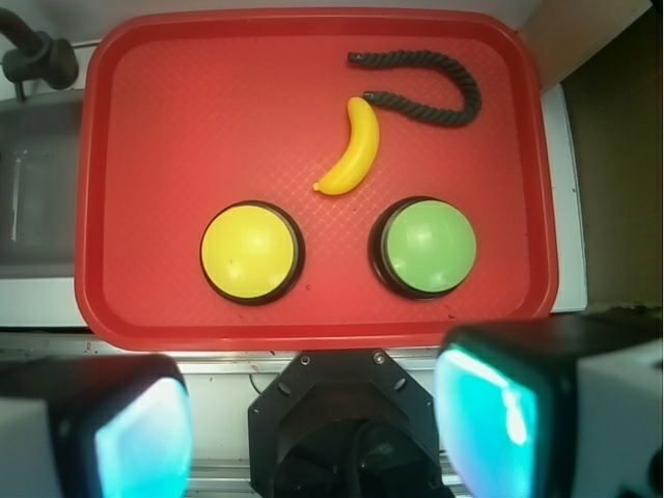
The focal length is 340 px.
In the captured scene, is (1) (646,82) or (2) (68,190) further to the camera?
(2) (68,190)

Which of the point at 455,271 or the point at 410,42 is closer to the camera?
the point at 455,271

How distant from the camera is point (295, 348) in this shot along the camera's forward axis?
28.5cm

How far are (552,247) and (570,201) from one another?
0.206 feet

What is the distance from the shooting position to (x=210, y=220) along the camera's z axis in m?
0.30

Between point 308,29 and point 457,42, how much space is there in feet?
0.48

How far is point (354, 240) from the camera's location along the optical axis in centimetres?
30.2

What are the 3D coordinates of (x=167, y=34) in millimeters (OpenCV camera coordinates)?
(-141, -209, 310)

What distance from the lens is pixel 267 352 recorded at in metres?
0.29

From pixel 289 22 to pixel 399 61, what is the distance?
4.26 inches

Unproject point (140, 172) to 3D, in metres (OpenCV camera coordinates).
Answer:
(-0.158, -0.073, 0.303)

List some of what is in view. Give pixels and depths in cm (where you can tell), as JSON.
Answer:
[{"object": "yellow button", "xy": [251, 251], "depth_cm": 27.0}, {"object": "yellow banana", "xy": [353, 146], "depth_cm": 28.9}, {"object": "pale green button", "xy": [427, 246], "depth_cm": 27.0}, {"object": "red tray", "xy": [156, 136], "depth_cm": 30.6}, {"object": "dark green twisted rope", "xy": [472, 91]}]

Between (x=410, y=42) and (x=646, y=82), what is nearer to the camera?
(x=646, y=82)

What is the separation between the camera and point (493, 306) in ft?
0.98

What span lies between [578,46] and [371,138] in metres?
0.18

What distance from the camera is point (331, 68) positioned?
1.030 feet

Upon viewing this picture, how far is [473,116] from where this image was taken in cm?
30.5

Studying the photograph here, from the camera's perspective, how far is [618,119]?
26.7 centimetres
